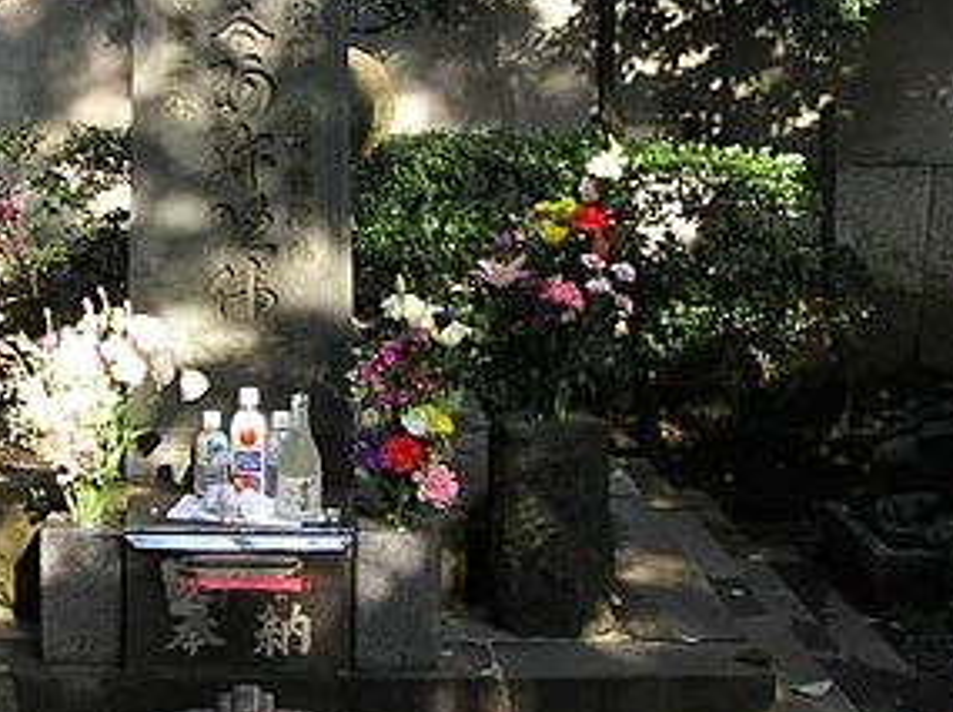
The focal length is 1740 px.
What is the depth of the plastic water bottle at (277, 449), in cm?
602.0
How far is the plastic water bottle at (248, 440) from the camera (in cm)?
582.8
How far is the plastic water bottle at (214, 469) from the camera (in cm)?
591.4
